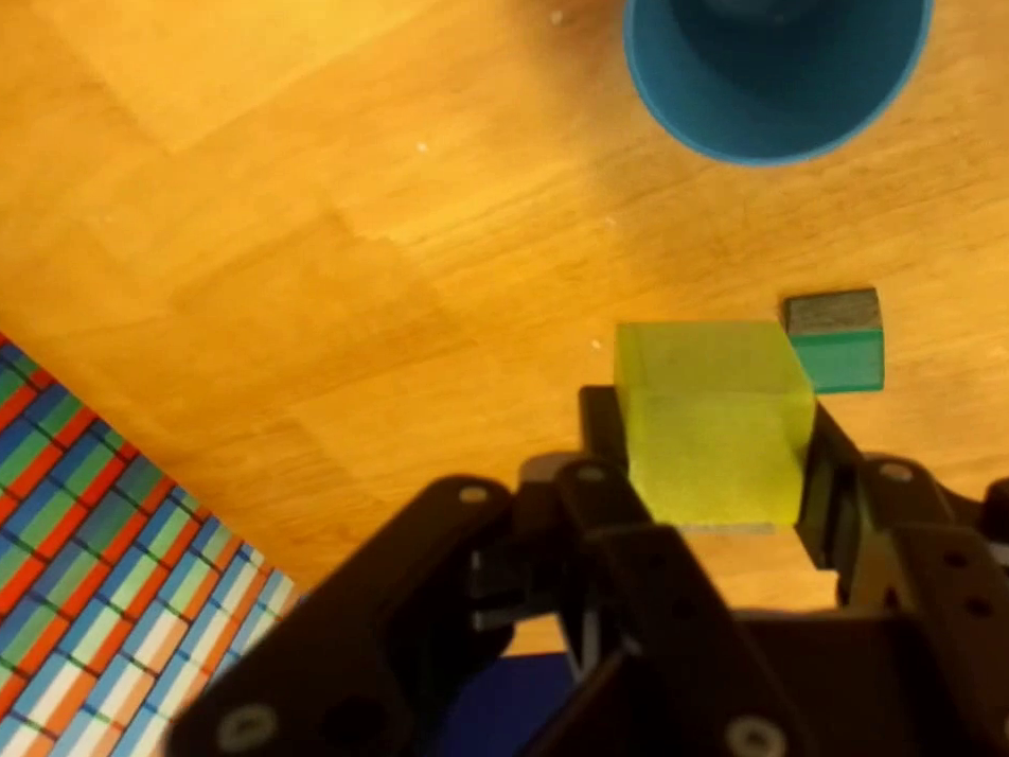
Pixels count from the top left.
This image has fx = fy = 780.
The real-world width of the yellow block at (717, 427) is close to 3.5 centimetres.
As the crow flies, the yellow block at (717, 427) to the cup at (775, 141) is 11.7 centimetres.
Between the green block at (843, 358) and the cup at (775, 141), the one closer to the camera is the cup.
